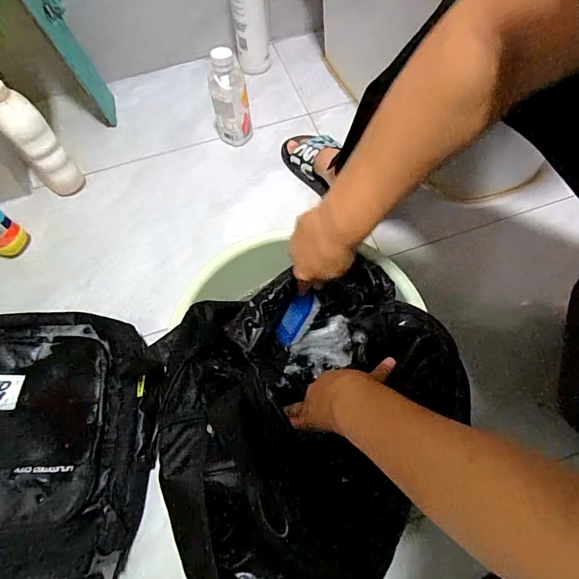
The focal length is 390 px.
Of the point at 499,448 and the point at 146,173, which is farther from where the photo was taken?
the point at 146,173

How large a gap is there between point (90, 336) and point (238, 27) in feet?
2.496

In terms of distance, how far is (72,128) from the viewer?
37.09 inches

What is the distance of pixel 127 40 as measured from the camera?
1.003 meters

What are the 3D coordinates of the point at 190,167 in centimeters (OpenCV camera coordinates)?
(-22.1, -26.9, 89.1)

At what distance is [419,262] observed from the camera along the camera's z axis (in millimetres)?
752

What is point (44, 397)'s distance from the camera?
593mm

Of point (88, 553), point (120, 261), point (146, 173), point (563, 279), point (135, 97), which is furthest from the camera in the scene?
point (135, 97)

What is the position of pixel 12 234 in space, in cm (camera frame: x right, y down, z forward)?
(-51.3, -10.1, 74.5)

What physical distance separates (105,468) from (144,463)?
52 millimetres

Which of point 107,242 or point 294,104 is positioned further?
point 294,104

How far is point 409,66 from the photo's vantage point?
312 millimetres

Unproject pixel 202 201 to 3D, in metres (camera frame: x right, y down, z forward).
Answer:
(-0.185, -0.188, 0.854)

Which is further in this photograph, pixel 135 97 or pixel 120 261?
pixel 135 97

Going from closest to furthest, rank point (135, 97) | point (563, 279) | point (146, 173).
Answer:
1. point (563, 279)
2. point (146, 173)
3. point (135, 97)

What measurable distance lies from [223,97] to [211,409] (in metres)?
0.623

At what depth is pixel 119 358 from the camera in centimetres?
61.5

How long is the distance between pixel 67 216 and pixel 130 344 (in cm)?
38.4

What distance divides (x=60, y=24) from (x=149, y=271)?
0.509m

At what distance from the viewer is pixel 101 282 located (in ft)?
2.518

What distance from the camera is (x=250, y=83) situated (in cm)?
99.9

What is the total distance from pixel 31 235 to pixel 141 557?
0.634 m

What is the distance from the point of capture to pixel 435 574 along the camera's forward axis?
52.8cm
